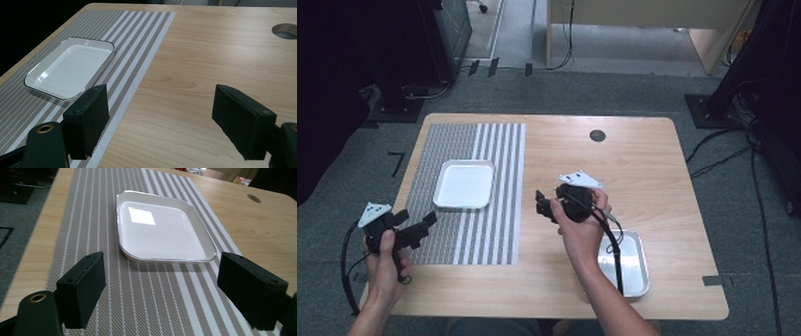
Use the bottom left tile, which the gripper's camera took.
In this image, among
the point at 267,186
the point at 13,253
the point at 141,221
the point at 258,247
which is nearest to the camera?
the point at 141,221

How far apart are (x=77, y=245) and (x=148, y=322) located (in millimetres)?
129

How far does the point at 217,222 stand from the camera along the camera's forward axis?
1.067 feet

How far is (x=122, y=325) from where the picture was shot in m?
0.153

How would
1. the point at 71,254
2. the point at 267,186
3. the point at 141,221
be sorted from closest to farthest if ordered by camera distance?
the point at 71,254
the point at 141,221
the point at 267,186

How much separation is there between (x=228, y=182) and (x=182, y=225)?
35.3 centimetres

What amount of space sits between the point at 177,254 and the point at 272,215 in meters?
0.392

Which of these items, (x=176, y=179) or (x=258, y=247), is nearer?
(x=258, y=247)

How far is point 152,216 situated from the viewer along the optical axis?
27.3 centimetres

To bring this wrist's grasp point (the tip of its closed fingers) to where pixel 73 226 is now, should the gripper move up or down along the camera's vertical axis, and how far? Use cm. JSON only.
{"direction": "up", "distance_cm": 4.4}

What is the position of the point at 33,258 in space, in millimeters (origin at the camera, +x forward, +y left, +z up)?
(170, 130, -7)

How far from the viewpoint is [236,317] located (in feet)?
0.633

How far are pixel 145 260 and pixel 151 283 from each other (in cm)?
3.1

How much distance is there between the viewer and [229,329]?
18.0 centimetres

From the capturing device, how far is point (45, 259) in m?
0.173

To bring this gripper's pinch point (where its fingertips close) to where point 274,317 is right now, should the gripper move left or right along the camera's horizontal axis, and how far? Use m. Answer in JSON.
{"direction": "right", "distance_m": 0.045}

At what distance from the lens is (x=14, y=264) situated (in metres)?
0.778

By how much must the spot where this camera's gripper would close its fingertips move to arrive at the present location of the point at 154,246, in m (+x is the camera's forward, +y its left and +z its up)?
(0.116, 0.001, 0.016)

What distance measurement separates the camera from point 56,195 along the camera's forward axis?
24.0cm

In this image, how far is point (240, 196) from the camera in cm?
46.0

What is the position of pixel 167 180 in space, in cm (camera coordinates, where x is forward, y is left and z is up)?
(38.7, -4.9, 18.4)

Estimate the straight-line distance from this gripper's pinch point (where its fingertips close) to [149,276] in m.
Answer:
0.086

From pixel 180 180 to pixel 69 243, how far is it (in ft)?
1.110

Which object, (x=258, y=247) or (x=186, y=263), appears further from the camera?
(x=258, y=247)

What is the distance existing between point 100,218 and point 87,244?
5.4 centimetres

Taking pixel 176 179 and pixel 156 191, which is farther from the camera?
pixel 176 179

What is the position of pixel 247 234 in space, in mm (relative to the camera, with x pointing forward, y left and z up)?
(329, -216, 38)
